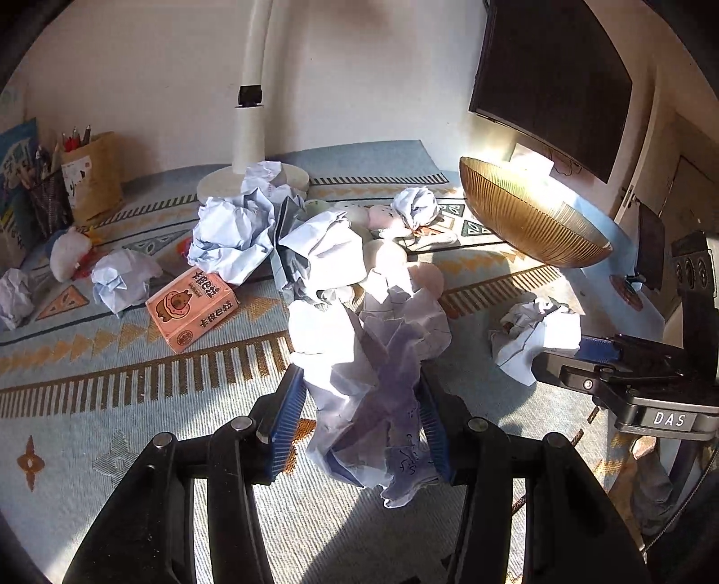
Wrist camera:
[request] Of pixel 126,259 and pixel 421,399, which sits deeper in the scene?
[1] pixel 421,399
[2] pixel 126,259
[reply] [2]
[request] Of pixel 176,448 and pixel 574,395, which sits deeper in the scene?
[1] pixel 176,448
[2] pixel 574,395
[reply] [2]
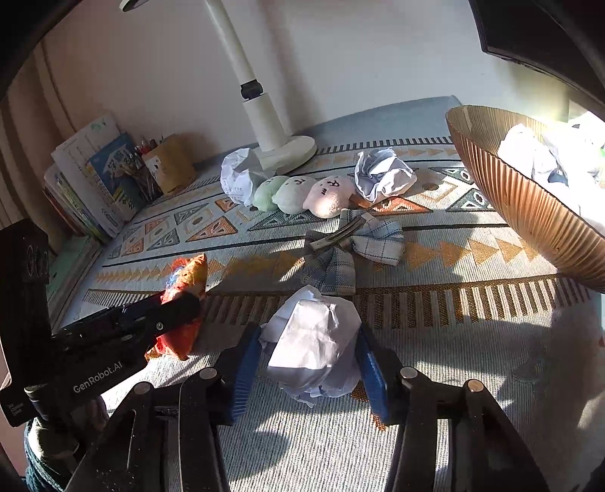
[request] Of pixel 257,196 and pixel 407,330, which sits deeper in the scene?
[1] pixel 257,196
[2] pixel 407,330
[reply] [1]
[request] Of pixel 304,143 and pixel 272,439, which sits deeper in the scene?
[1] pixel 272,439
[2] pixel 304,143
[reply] [2]
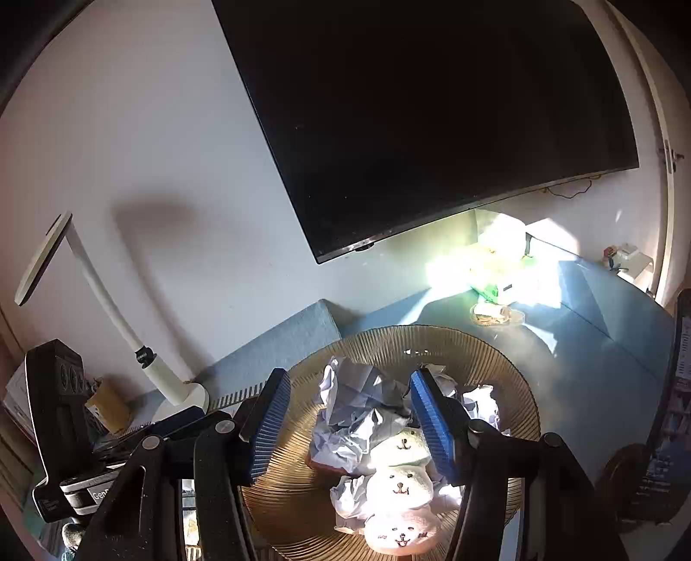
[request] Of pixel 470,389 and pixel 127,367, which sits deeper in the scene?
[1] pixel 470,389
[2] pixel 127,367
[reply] [2]
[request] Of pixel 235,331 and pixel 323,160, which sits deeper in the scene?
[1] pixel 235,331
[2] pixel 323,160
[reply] [1]
